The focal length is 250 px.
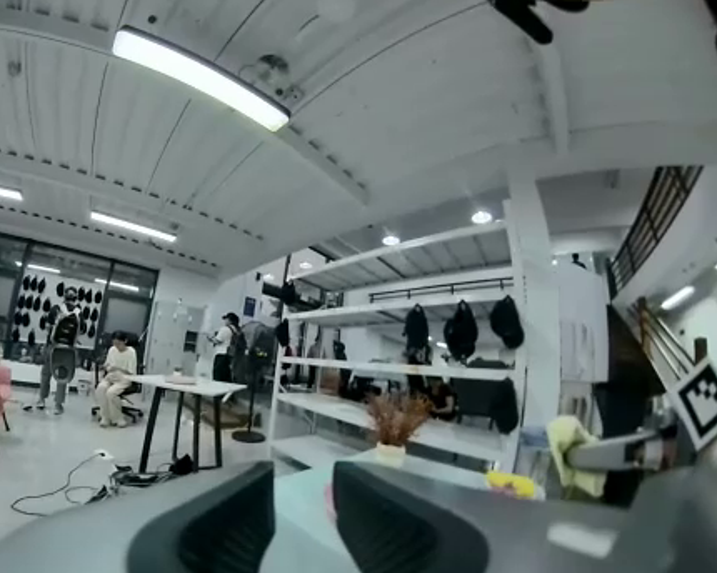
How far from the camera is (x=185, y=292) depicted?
3.743m

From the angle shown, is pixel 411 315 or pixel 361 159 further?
pixel 361 159

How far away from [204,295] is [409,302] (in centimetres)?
392.9

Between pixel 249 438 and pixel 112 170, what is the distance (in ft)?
11.515

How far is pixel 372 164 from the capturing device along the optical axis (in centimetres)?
246.1

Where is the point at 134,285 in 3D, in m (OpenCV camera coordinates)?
(-3.672, -0.179, 3.170)

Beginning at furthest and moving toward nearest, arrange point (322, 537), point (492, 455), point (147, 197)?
1. point (147, 197)
2. point (492, 455)
3. point (322, 537)

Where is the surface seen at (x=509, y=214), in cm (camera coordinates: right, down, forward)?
(90.2, -44.8, 146.3)

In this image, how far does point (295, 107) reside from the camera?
5.916 ft

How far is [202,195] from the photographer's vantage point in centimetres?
268.2

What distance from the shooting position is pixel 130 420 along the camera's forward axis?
1854mm

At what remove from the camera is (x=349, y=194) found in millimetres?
2581

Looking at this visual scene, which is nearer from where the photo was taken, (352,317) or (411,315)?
(411,315)

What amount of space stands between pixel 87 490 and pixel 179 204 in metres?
3.257

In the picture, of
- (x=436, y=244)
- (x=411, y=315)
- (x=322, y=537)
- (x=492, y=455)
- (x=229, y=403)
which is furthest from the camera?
(x=229, y=403)

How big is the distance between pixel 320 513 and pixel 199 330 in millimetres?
4335

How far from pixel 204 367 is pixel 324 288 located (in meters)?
2.738

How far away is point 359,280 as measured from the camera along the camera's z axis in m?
2.565

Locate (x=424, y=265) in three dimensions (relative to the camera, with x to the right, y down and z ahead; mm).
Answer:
(548, -179, 2154)

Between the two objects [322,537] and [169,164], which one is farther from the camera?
[169,164]

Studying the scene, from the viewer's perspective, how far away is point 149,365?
2.969 m

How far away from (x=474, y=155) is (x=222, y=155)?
7.727 ft

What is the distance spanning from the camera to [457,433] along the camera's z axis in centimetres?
142.1
